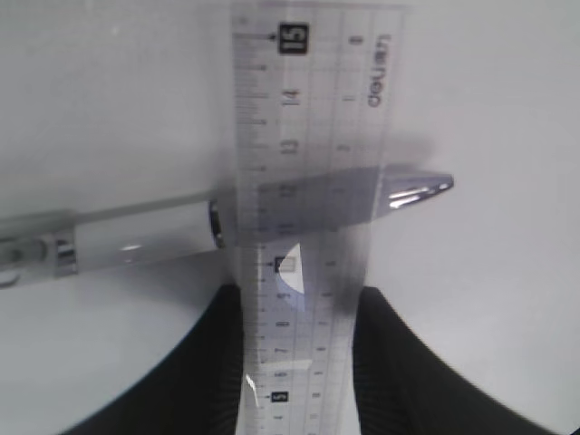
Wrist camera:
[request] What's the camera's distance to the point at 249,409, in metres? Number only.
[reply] 0.123
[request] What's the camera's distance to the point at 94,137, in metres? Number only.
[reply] 0.093
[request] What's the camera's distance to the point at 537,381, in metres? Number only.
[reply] 0.149
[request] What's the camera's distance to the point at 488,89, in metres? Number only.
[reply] 0.098
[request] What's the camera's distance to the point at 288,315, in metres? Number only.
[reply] 0.107
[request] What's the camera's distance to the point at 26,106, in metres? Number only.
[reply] 0.089
